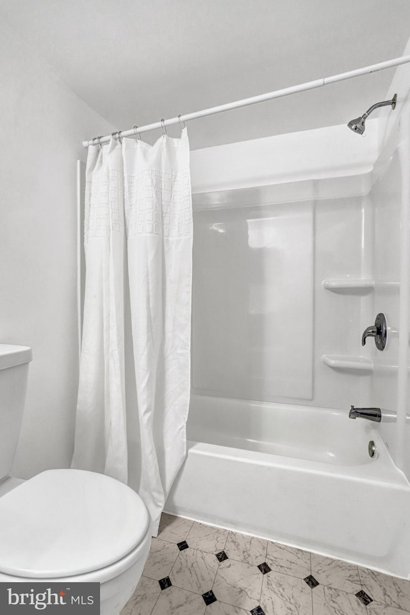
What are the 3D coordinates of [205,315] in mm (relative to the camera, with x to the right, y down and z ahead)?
(2, 60, 2473)

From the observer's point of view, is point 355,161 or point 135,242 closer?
point 135,242

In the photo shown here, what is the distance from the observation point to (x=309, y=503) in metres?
1.38

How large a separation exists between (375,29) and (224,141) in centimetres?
101

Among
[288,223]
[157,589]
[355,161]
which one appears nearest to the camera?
[157,589]

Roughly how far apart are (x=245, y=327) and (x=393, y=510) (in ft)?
4.34

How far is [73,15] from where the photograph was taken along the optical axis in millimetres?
1271

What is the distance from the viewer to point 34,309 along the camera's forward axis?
1500mm

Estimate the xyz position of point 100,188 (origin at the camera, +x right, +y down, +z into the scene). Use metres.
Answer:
(-0.51, -0.59, 1.63)

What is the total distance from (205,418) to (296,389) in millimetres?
679

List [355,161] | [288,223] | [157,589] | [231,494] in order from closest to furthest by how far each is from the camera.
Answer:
[157,589], [231,494], [355,161], [288,223]

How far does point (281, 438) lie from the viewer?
216cm

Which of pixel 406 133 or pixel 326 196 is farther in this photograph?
pixel 326 196

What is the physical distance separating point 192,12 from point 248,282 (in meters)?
1.46

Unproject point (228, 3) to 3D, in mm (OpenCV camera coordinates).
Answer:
(85, -1099, 1201)

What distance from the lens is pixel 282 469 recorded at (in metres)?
1.42

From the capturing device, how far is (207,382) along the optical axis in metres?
2.46

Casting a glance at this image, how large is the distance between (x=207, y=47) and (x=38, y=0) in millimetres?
644

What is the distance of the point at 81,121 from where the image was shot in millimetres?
1775

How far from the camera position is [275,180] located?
6.44ft

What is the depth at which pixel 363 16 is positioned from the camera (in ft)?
4.08

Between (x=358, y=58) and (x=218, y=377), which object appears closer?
(x=358, y=58)

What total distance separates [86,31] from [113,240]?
32.9 inches
